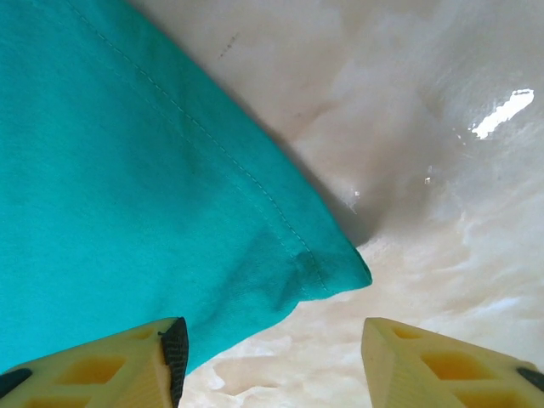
I'd like to know how much farther the surface at [512, 179] is than the surface at [519, 362] from where the camera is. Give it in centimeters. Format: JSON
Answer:
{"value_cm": 2.8}
I'd like to know how much farther the surface at [157, 233] is than the surface at [249, 92] from where the camera is. Give it in centimeters. Format: JSON
Answer:
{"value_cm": 3.0}
I'd like to know how much farther the surface at [190, 306] is than the surface at [352, 232] from where the camera is. Give it in centimeters. Format: JSON
Answer:
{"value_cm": 2.6}
What distance separates the surface at [304, 172] from the camera? Give it in centimeters. Format: JSON
Answer:
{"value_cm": 10.3}
Straight-line distance, the surface at [157, 233] to the surface at [249, 92]? Give it in centimeters. Format: JSON
Answer:
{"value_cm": 6.3}
